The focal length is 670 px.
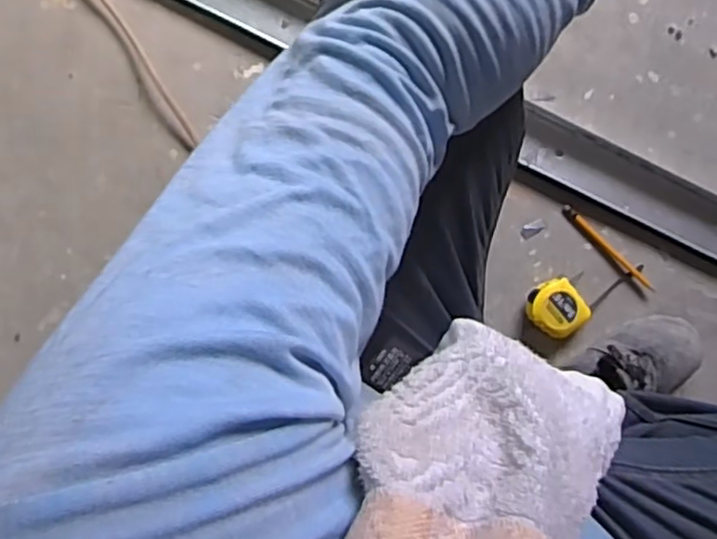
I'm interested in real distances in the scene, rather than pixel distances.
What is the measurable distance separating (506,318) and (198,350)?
72.9cm

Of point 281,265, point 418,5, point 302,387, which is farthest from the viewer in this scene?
point 418,5

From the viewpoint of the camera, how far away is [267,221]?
0.824ft

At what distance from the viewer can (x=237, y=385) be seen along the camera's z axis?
19.8cm

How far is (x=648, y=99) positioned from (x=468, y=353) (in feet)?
2.416

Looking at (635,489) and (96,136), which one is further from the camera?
(96,136)

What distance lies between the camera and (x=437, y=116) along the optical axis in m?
0.343

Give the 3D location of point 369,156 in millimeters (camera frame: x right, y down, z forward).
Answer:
(5, -49, 290)

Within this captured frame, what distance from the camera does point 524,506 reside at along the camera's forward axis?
199 mm

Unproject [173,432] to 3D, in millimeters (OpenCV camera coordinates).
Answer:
(-49, 43, 177)

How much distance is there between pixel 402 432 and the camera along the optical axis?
228 mm

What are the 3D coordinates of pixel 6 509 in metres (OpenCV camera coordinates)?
(-0.086, 0.059, 0.164)

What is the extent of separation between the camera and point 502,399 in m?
0.240

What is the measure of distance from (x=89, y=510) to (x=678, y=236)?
2.878 ft

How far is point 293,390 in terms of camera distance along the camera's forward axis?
21.1 centimetres

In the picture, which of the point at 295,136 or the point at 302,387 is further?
the point at 295,136

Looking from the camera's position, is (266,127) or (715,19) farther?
(715,19)

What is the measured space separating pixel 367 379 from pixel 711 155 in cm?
76.9

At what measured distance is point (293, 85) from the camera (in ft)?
1.031

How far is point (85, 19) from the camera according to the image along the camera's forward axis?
2.722ft

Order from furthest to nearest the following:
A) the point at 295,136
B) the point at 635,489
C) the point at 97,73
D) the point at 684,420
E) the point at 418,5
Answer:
the point at 97,73 → the point at 684,420 → the point at 635,489 → the point at 418,5 → the point at 295,136

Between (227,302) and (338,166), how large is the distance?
91 millimetres

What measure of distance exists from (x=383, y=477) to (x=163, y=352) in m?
0.076
